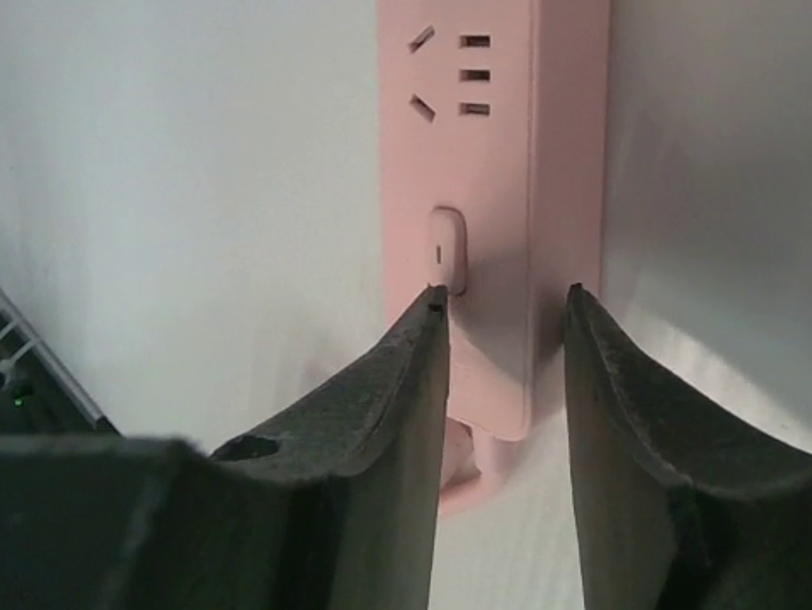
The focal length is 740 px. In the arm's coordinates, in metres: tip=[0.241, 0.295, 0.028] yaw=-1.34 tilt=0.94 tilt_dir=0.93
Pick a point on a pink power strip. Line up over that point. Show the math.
Pink power strip: pixel (491, 14)
Spot straight below the gripper: (507, 301)
Gap right in the image ≈ -0.001 m
Gap up in the image ≈ 0.057 m
Image right, in the arm's axes = (cos(yaw), sin(yaw)) = (cos(-1.34), sin(-1.34)) = (0.229, -0.973)
Image up, in the arm's axes = (-sin(yaw), cos(yaw)) = (0.973, 0.229)
Move = gap right * image right + gap up * image up = -0.001 * (0.229, -0.973) + 0.057 * (0.973, 0.229) = (0.055, 0.014) m
Goal = tip + move = (0.241, 0.295) + (0.055, 0.014) = (0.296, 0.309) m
Length of the move = sqrt(0.055^2 + 0.014^2) = 0.057 m
Lined up already (within 0.02 m)? 0.057 >= 0.02, so no
